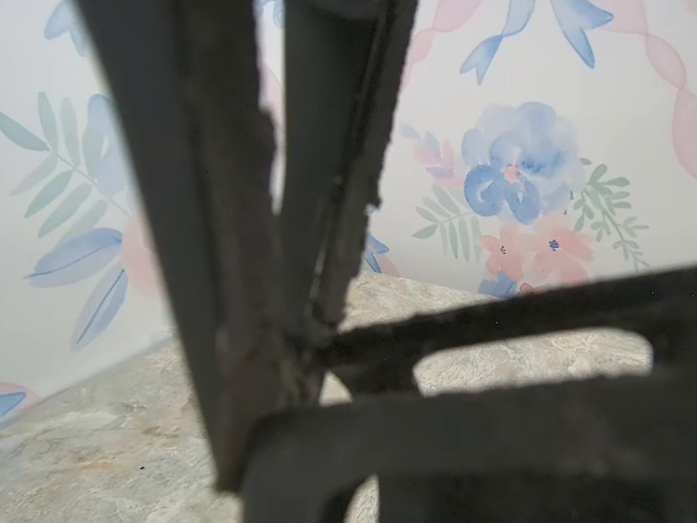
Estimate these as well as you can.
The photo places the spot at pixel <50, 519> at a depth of 0.336 meters.
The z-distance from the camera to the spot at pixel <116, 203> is 0.532 meters.
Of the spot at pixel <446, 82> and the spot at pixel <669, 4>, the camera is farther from the spot at pixel <446, 82>.
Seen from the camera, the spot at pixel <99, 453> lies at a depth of 0.390 meters.
